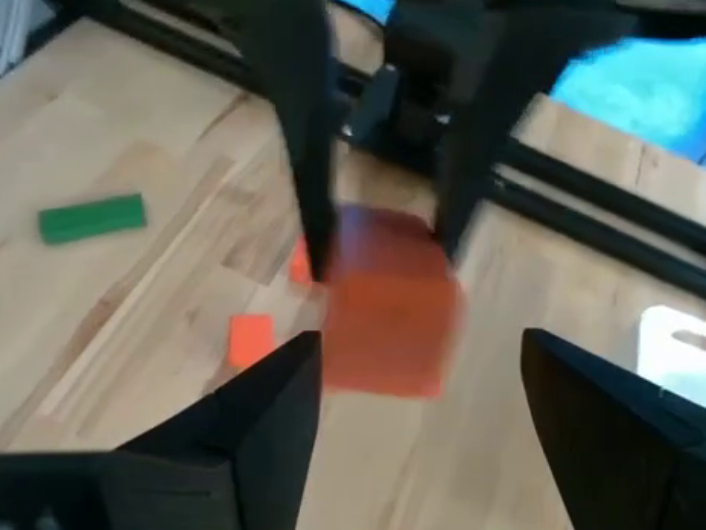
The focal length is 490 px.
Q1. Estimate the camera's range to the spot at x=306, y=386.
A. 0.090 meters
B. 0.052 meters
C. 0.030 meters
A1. A

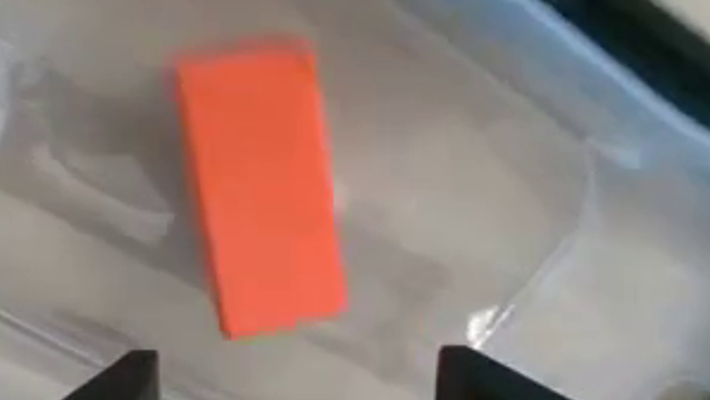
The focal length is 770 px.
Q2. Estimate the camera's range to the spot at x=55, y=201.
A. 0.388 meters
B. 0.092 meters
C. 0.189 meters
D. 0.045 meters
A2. C

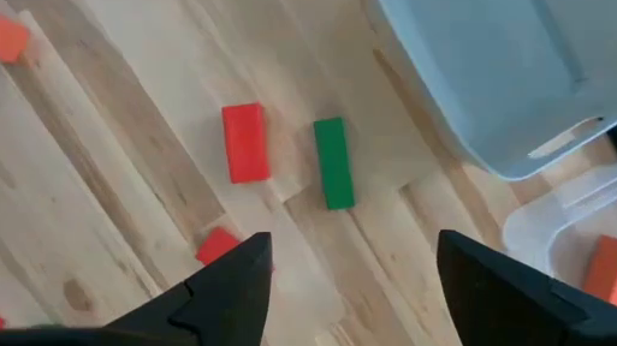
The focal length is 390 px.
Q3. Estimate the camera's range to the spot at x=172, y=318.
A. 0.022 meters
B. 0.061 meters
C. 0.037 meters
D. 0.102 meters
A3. B

